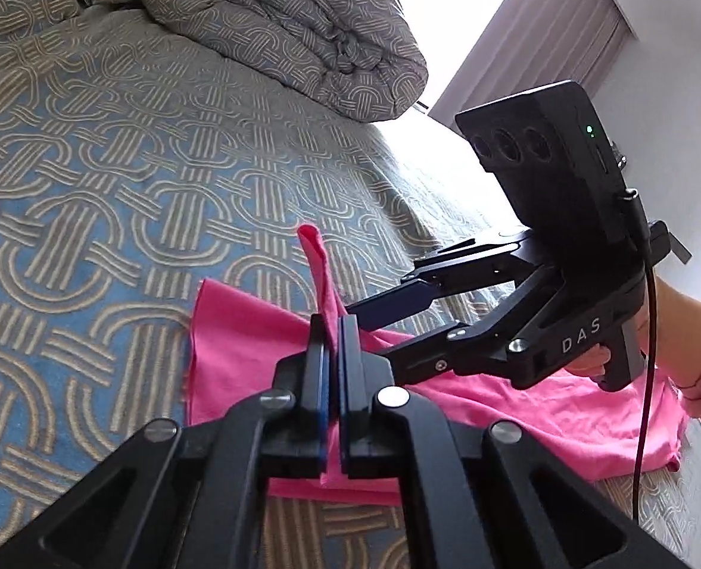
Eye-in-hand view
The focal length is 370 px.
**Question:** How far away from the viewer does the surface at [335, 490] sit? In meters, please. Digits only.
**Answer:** 0.138

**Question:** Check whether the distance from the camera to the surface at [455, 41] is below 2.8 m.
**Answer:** Yes.

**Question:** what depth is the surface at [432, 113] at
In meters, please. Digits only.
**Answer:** 2.363

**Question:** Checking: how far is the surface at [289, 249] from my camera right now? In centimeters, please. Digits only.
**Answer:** 24.8

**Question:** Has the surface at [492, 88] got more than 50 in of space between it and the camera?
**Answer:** Yes.

